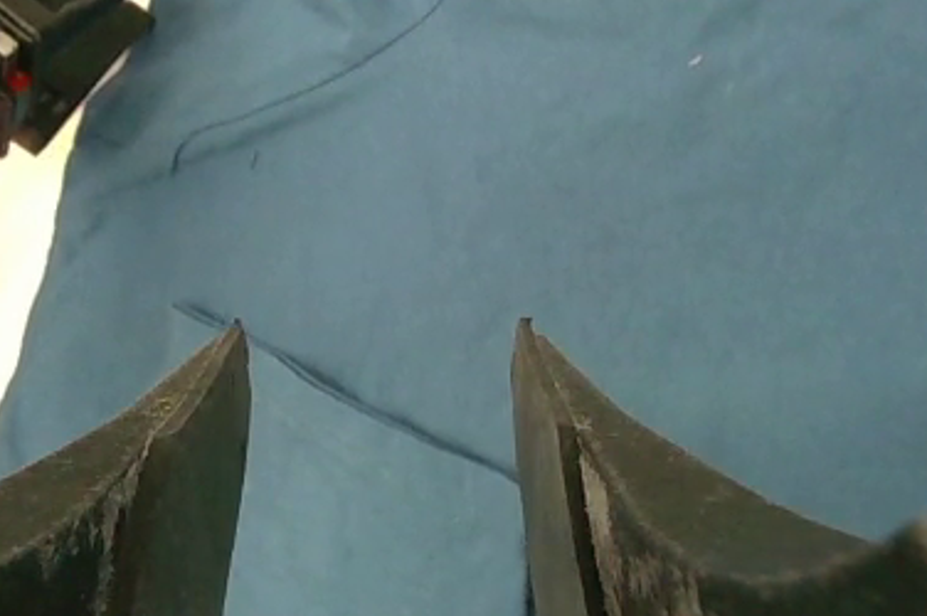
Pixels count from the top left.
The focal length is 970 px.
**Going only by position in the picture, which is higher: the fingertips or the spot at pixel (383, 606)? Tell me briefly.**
The fingertips are higher in the picture.

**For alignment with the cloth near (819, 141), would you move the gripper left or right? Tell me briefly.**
From what I can see, right.

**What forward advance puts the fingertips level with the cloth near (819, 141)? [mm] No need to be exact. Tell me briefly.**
The cloth near (819, 141): 98 mm.

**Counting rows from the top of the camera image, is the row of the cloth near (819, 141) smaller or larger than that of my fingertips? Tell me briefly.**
The row number is smaller for the cloth near (819, 141).

